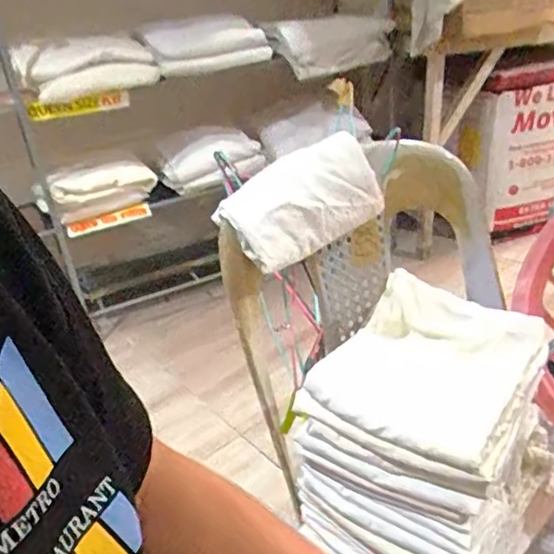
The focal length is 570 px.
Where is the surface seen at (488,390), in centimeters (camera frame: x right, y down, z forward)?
(20.9, 11.2, 55.9)

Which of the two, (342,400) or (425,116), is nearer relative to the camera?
(342,400)

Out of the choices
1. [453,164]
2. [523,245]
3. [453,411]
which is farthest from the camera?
[523,245]

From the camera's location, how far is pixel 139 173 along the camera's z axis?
5.577 ft

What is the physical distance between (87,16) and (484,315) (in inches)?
61.31

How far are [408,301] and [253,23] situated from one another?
4.313ft

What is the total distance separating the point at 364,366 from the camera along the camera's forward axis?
1.983 ft

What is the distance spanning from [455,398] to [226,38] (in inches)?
59.42

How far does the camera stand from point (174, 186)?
5.763ft

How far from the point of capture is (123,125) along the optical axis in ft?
5.649

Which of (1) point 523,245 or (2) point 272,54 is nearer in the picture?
(2) point 272,54

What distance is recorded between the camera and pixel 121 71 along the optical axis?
1.546 m

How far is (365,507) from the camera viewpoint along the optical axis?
1.880 ft

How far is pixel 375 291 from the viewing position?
2.547 feet

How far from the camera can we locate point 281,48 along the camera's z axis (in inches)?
66.35

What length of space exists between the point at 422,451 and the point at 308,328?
0.367 meters

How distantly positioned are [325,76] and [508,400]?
51.19 inches

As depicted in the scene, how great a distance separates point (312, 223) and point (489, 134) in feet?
5.350

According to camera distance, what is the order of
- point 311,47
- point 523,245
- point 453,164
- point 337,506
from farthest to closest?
point 523,245, point 311,47, point 453,164, point 337,506

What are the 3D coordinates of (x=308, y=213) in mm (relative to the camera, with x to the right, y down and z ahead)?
(35, -72, 642)

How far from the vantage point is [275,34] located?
168.0 centimetres

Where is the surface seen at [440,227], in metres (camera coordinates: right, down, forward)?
(0.619, -0.187, 2.143)
